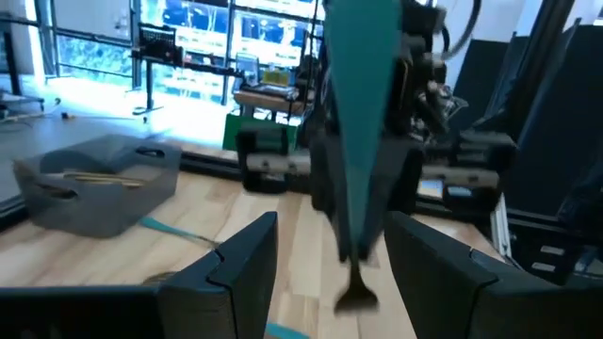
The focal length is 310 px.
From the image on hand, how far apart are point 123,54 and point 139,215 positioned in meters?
4.25

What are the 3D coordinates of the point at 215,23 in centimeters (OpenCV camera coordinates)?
(-108.3, -181.0, 367.6)

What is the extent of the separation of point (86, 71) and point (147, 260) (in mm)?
4619

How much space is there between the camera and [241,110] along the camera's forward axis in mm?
2028

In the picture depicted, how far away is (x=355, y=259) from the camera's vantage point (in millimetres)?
142

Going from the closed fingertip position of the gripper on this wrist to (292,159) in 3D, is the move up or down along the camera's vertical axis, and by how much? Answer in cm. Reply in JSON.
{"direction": "up", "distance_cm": 2.8}

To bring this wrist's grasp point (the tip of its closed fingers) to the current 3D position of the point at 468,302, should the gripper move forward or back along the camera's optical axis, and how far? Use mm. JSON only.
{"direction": "back", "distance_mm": 48}

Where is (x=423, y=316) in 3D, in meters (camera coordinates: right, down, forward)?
(0.031, 0.038, 0.080)

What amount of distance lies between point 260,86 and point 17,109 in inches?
108.03

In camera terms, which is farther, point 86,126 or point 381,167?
point 86,126

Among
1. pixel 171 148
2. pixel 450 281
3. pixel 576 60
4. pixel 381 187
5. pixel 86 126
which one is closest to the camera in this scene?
pixel 450 281

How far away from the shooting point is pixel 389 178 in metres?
0.17

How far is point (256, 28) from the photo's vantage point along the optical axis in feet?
12.14

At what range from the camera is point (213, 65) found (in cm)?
372.5

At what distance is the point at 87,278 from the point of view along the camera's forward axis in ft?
1.08

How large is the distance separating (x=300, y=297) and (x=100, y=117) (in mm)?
4011

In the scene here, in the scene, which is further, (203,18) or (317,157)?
(203,18)

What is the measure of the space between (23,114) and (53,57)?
44.84 inches

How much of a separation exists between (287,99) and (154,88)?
2578 millimetres

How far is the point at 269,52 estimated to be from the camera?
12.323 feet

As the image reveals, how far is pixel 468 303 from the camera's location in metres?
0.06

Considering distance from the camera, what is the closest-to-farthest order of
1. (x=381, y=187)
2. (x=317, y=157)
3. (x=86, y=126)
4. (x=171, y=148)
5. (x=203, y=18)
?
(x=381, y=187), (x=317, y=157), (x=171, y=148), (x=86, y=126), (x=203, y=18)

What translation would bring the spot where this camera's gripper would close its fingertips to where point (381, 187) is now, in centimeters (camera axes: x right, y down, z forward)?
(3.2, -1.1, 5.9)

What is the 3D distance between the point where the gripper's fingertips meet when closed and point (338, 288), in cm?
30.4

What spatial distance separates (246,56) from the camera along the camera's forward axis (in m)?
3.62

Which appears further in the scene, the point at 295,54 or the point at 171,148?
the point at 295,54

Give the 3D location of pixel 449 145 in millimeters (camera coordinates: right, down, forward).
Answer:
(94, -17, 197)
